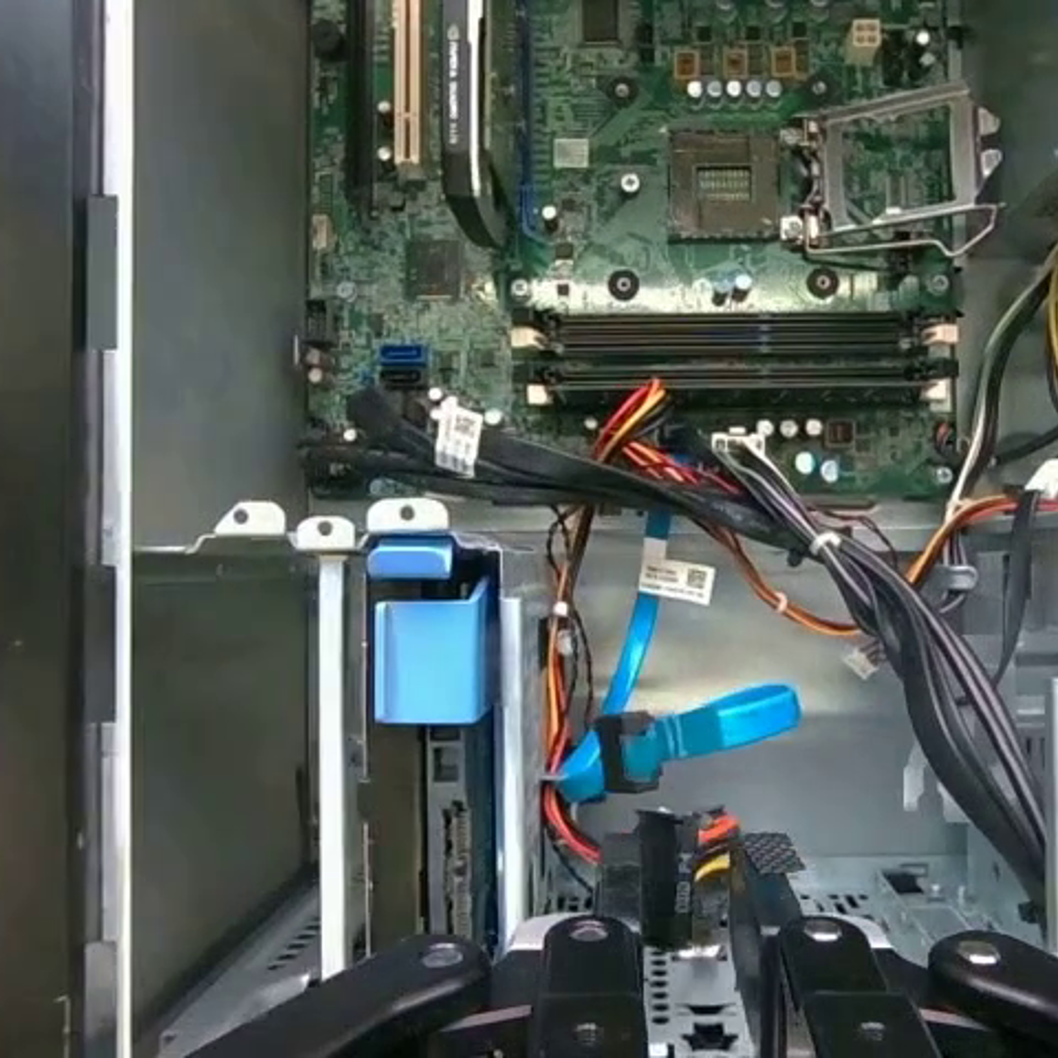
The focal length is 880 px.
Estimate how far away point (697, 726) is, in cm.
23.3
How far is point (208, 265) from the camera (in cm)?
24.6
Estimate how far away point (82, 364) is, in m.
0.176
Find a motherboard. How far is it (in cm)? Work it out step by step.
Pixel: (583, 199)
Edge pixels: (310, 232), (956, 251)
Span in pixels = sqrt((956 - 310)^2 + (251 - 232)^2) = 646 px
Physical span ≈ 23.8 cm
Distance from the camera = focal length * physical span / span in pixels = 880 * 23.8 / 646 = 32.4 cm
